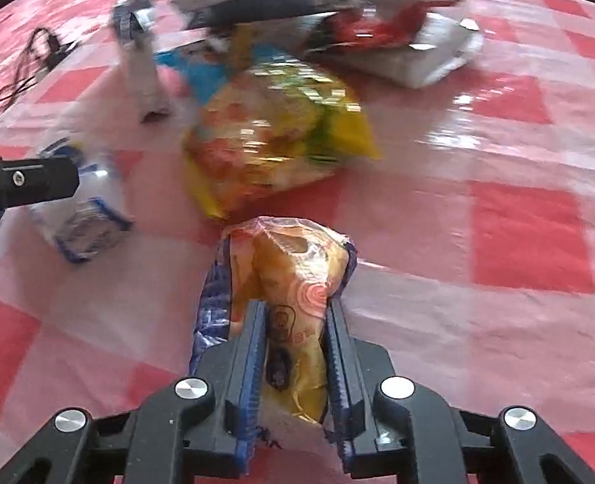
For this image, is pixel (522, 282) less than 20 centimeters away from the camera? Return a boolean. True
which of pixel (180, 155) and pixel (570, 407) does the camera see from farther away Pixel (180, 155), I'd say.
Who's farther from the camera here, pixel (119, 163) or pixel (305, 476)? Pixel (119, 163).
What is the distance between the camera and pixel (27, 186)? Roughly is fine. Maybe 13 centimeters.
